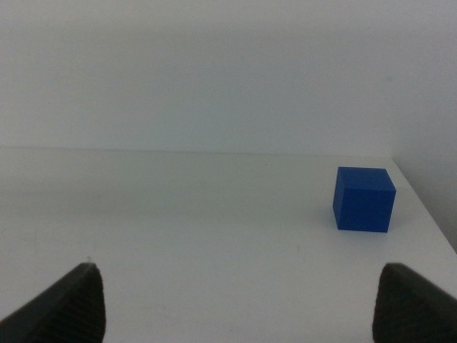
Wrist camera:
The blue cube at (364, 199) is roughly 2.3 in across.
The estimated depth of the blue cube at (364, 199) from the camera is 17.9 in.
